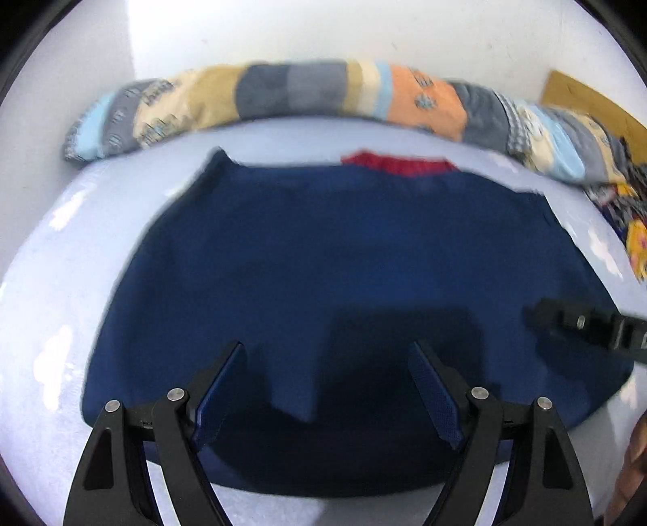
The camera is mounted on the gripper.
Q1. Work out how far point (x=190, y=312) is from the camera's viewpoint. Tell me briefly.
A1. Along the camera's viewing axis, point (x=190, y=312) is 157 millimeters out.

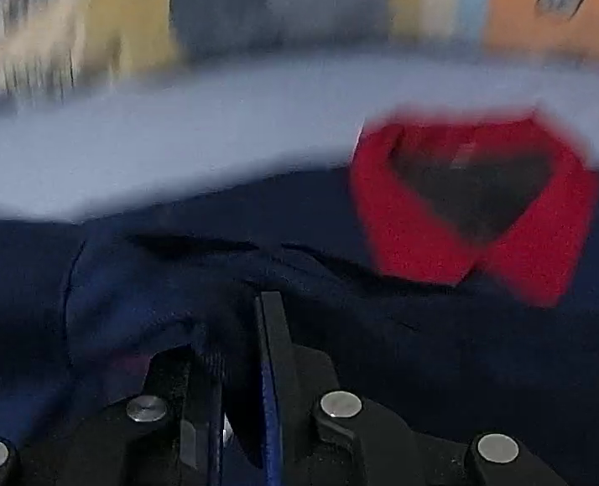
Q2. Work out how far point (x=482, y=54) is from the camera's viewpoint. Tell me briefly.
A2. Along the camera's viewing axis, point (x=482, y=54) is 422 millimeters out.

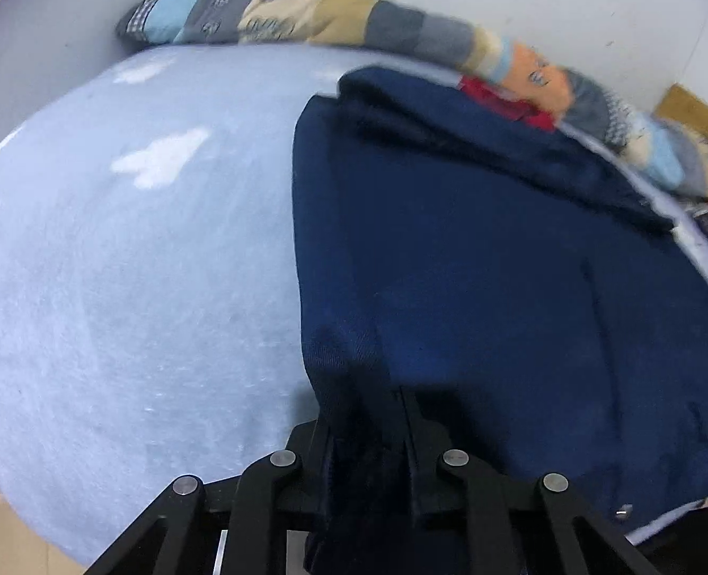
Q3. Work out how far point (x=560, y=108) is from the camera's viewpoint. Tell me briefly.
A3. Along the camera's viewing axis, point (x=560, y=108) is 588 millimeters out.

